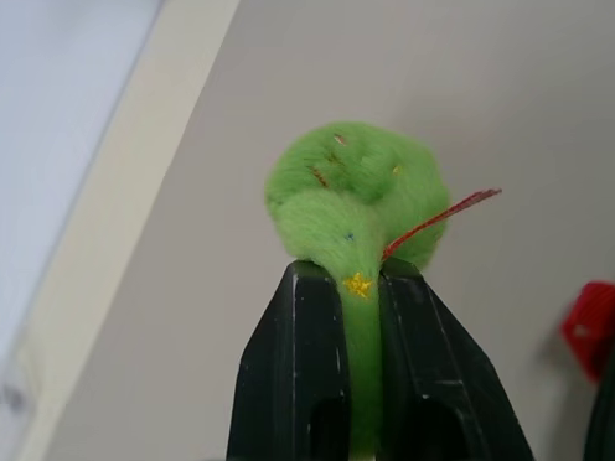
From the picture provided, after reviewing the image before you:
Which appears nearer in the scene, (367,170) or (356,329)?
(356,329)

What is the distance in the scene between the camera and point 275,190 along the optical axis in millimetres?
107

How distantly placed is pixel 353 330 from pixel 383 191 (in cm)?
3.6

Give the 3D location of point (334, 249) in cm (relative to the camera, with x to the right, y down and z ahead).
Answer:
(0.5, 0.3, 8.4)

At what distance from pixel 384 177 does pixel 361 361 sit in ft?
0.142

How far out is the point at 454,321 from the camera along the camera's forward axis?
2.93 inches

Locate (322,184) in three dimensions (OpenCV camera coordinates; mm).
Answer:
(3, -10, 101)

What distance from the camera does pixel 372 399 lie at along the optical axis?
0.071 m

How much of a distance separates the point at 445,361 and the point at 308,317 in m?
0.020

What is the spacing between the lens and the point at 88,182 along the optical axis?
0.506 metres

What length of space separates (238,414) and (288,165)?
59 mm

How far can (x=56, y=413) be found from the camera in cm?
36.7

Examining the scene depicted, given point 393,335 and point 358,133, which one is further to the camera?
point 358,133

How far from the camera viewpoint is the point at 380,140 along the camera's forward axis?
111mm

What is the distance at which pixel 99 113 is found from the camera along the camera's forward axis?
1.644 ft

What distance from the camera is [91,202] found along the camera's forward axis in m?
0.479

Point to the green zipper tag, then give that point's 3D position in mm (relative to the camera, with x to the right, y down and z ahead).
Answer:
(356,193), at (10, -7, 100)
